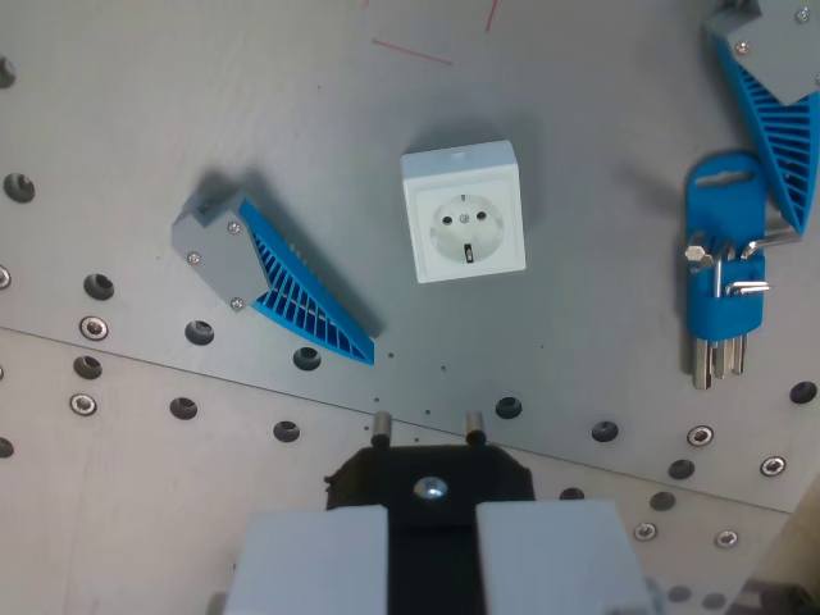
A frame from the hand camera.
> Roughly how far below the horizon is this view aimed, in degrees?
64
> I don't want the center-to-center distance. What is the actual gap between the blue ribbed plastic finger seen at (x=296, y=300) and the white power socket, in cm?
5.7
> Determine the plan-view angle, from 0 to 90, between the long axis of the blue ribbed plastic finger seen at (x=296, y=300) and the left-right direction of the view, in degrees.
53
